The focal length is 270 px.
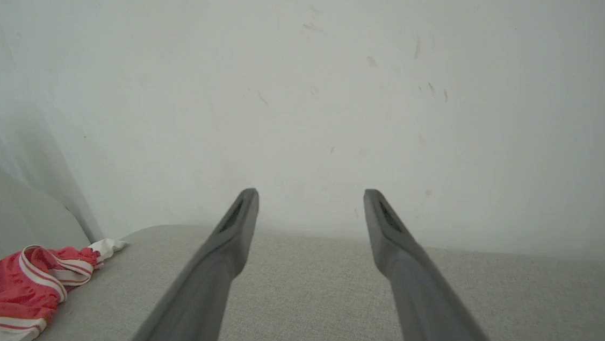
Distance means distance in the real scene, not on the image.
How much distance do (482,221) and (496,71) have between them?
227 millimetres

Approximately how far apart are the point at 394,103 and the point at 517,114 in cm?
15.8

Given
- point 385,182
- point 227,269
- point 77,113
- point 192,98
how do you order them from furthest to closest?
point 77,113 > point 192,98 > point 385,182 > point 227,269

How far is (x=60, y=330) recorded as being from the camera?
32.7 cm

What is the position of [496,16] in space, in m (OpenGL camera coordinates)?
(0.230, 0.183, -0.290)

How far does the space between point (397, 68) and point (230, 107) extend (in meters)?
0.314

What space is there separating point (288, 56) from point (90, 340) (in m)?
0.450

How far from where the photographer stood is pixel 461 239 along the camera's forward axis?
43.0cm

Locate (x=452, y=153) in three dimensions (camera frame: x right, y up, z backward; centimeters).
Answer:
(22.3, 2.6, -38.1)

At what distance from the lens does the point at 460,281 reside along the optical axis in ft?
0.973

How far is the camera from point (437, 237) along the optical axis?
1.469 feet

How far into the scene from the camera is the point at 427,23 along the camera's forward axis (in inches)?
12.73

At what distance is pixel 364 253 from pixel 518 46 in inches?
13.09

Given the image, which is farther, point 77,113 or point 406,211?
point 77,113

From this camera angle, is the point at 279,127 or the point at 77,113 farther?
the point at 77,113

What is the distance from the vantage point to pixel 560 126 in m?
0.310

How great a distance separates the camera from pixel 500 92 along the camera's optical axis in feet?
1.057

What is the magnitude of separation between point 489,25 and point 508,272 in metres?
0.297

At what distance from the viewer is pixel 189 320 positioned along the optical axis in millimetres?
65

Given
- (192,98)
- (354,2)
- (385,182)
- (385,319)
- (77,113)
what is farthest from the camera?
(77,113)

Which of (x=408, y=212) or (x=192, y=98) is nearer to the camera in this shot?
(x=408, y=212)

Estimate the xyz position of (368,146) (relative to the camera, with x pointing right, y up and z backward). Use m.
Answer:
(0.109, 0.040, -0.431)

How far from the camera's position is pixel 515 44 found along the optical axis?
294 mm
